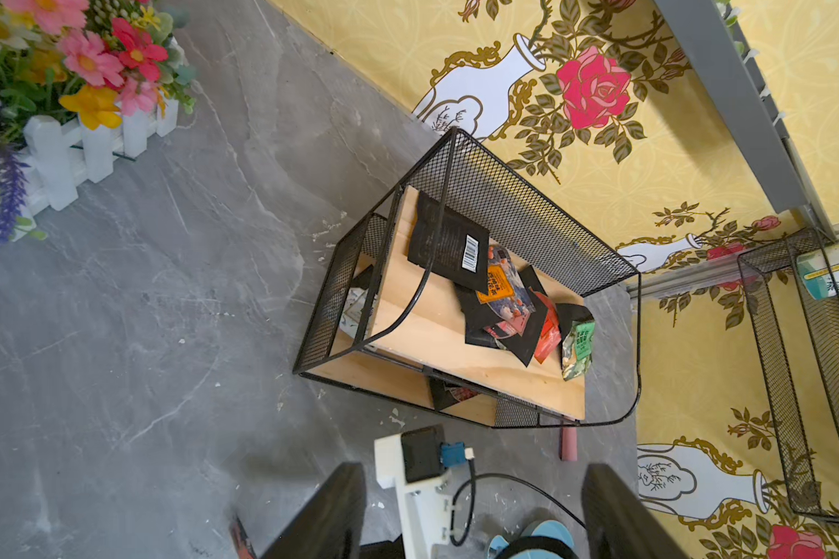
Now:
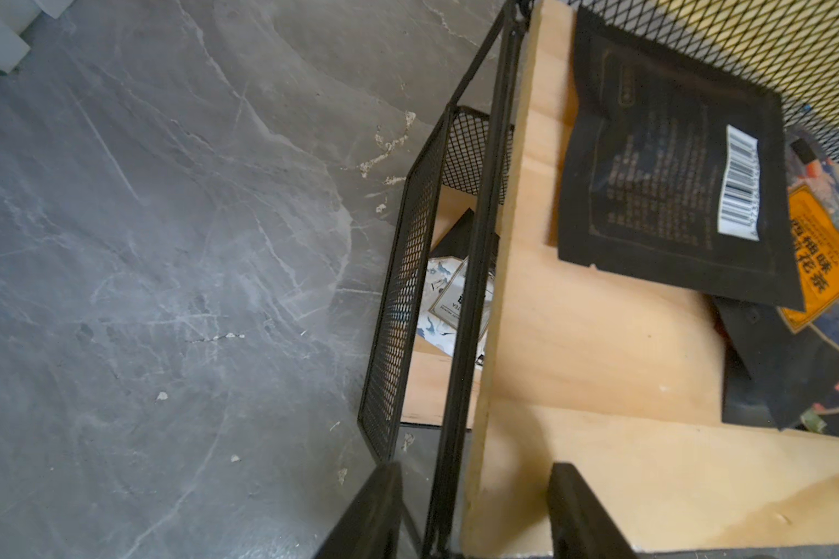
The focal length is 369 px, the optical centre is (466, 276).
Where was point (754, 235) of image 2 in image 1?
[474, 270]
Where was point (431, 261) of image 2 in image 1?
[350, 288]
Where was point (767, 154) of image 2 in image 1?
[482, 247]
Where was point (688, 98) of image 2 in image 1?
[455, 224]
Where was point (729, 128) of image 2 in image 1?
[467, 236]
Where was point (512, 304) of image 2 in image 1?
[389, 276]
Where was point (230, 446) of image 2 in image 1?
[216, 377]
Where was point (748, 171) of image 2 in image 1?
[473, 250]
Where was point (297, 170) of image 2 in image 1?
[277, 231]
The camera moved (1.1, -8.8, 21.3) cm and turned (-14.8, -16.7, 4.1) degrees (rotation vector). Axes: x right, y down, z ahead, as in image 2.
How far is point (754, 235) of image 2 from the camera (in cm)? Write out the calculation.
In image 1: (474, 270)
Lens distortion: small
Without the rotation = (474, 270) rotated by (14.8, 16.7, -4.1) degrees = (584, 164)
Shift in x = 584 − 754 = -170 px
Pixels from centre = 584 − 466 = 118 px
Depth = (focal length × move right − pixels from centre × move ahead) ÷ shift = (369 × 1.1 − 118 × 21.3) ÷ (-170) = (405.9 − 2513.4) ÷ (-170) = -2107.5 ÷ (-170) = 12.4 cm
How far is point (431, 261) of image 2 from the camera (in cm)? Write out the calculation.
In image 1: (350, 288)
Lens distortion: small
Without the rotation = (350, 288) rotated by (14.8, 16.7, -4.1) degrees = (458, 197)
Shift in y = 197 − 261 = -64 px
Pixels from centre = 197 − 276 = -79 px
Depth = (focal length × move down − pixels from centre × move ahead) ÷ shift = (369 × (-8.8) − (-79) × 21.3) ÷ (-64) = (-3247.2 − (-1682.7)) ÷ (-64) = -1564.5 ÷ (-64) = 24.4 cm
